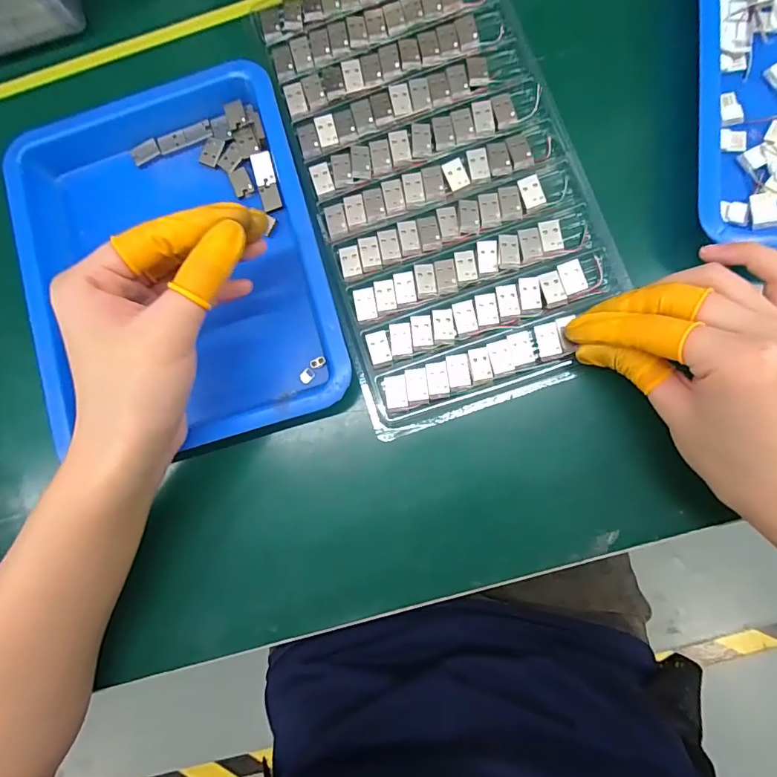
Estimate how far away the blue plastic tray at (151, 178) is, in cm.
27.8
